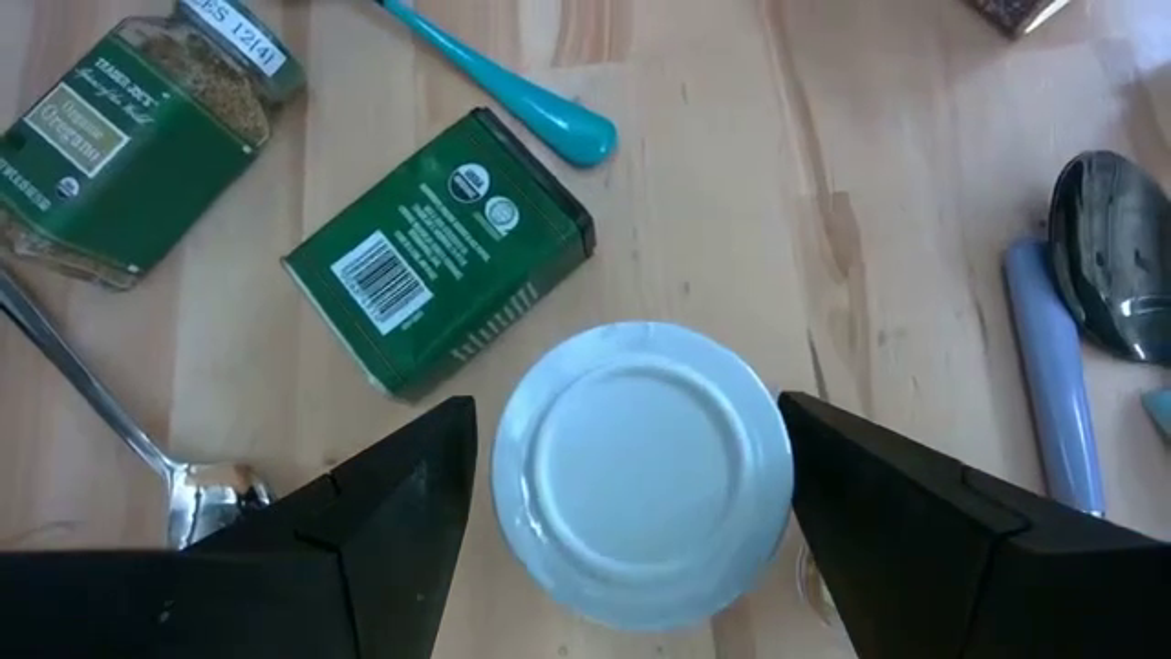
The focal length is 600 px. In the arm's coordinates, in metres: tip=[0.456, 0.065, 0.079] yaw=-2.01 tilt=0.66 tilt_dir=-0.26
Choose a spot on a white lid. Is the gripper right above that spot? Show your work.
White lid: pixel (639, 471)
Where the gripper would land: (641, 427)
Gap right in the picture ≈ 0.000 m
Gap up in the picture ≈ -0.010 m
Picture right, in the arm's axes = (cos(yaw), sin(yaw)) = (cos(-2.01), sin(-2.01)) = (-0.425, -0.905)
Picture up, in the arm's axes = (-sin(yaw), cos(yaw)) = (0.905, -0.425)
Move = gap right × picture right + gap up × picture up = 0.000 × (-0.425, -0.905) + (-0.010) × (0.905, -0.425) = (-0.009, 0.004) m
Target = tip + move = (0.456, 0.065) + (-0.009, 0.004) = (0.447, 0.069) m
Length of the move = √((-0.009)² + 0.004²) = 0.010 m
Lined up (within 0.02 m)? 0.010 < 0.02, so yes
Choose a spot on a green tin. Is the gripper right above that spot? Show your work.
Green tin: pixel (440, 248)
Where the gripper would land: (641, 427)
Gap right in the picture ≈ -0.062 m
Gap up in the picture ≈ 0.061 m
Picture right, in the arm's axes = (cos(yaw), sin(yaw)) = (cos(-2.01), sin(-2.01)) = (-0.425, -0.905)
Picture up, in the arm's axes = (-sin(yaw), cos(yaw)) = (0.905, -0.425)
Move = gap right × picture right + gap up × picture up = -0.062 × (-0.425, -0.905) + 0.061 × (0.905, -0.425) = (0.082, 0.030) m
Target = tip + move = (0.456, 0.065) + (0.082, 0.030) = (0.538, 0.095) m
Length of the move = √(0.082² + 0.030²) = 0.087 m
Lined up (within 0.02 m)? 0.087 ≥ 0.02, so no
